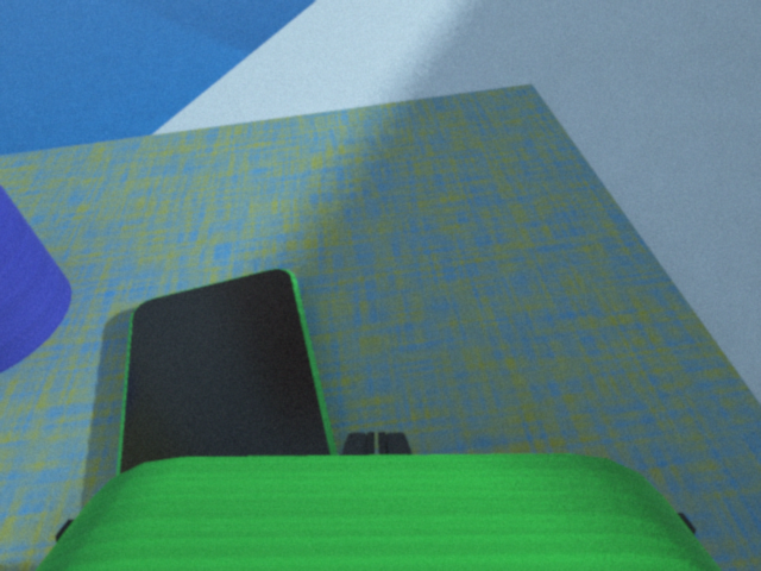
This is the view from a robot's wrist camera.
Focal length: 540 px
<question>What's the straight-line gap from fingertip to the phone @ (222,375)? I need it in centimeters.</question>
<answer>roughly 6.8 cm</answer>
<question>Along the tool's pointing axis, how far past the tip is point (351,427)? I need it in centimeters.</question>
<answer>roughly 2.3 cm</answer>
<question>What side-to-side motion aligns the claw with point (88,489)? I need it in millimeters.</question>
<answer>96 mm to the left</answer>
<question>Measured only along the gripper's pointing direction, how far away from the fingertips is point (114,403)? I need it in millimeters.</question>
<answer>roughly 40 mm</answer>
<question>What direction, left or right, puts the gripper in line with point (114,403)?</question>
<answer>left</answer>
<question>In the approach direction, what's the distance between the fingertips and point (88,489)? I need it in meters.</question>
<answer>roughly 0.012 m</answer>
